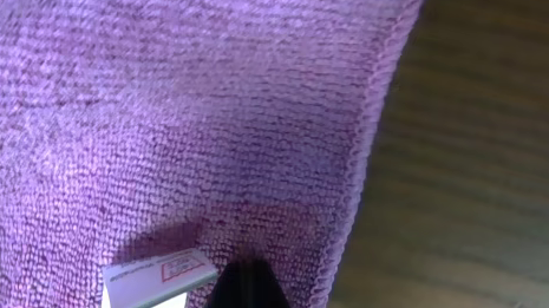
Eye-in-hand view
**How far is the spot at pixel column 227, row 234 from where the picture was taken? Give it in m.**
0.092

**So how far away from us is the spot at pixel column 489, row 65 in this picture? Give it in m.**
0.088

**How far from the camera would you say the spot at pixel column 477, row 170 is? Give it in m.**
0.094

**Estimate the camera's range to the spot at pixel column 156, row 269. Give it in m.**
0.090

**Q: distance between the spot at pixel column 477, row 170 and the spot at pixel column 468, row 54? Give it in m.**
0.027

**What's the straight distance from the spot at pixel column 156, row 269 over to the spot at pixel column 132, row 158? Give it in m.**
0.027

**Compute the depth of the spot at pixel column 132, row 158 in camera coordinates. Give it in m.**
0.088

